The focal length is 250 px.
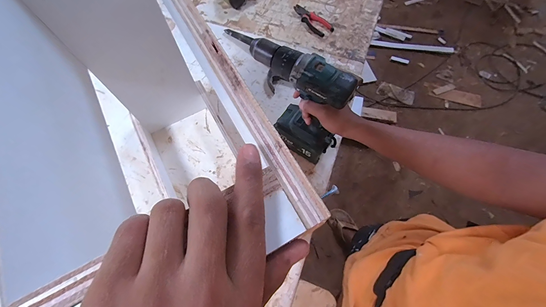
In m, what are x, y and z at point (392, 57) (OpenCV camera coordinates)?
(0.849, -0.680, 1.782)

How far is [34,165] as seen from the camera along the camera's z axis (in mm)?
219

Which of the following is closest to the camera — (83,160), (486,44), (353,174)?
(83,160)

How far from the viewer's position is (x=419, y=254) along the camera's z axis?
14.33 inches

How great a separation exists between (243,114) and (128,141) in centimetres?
61.8

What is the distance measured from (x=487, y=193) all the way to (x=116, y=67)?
677 mm

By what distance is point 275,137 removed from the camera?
179 mm

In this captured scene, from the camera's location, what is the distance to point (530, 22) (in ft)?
6.295

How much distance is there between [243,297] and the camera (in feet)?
0.409

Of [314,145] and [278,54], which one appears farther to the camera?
[314,145]

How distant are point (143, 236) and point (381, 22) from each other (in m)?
2.244

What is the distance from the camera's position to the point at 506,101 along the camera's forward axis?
162.0 centimetres

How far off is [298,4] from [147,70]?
58.1 cm

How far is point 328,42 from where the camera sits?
2.676 ft

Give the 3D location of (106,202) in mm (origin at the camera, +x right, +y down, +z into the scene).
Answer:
(-194, 57, 296)

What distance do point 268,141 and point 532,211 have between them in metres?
0.381

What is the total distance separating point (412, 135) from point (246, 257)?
0.395 m

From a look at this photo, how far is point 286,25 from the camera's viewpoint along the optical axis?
84.6 cm

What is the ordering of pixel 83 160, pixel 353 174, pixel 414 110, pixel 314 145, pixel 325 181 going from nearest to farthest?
1. pixel 83 160
2. pixel 314 145
3. pixel 325 181
4. pixel 353 174
5. pixel 414 110

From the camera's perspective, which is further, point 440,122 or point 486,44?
point 486,44

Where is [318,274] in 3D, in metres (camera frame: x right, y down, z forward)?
(0.227, 0.596, 1.250)

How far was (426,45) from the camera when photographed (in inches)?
71.05
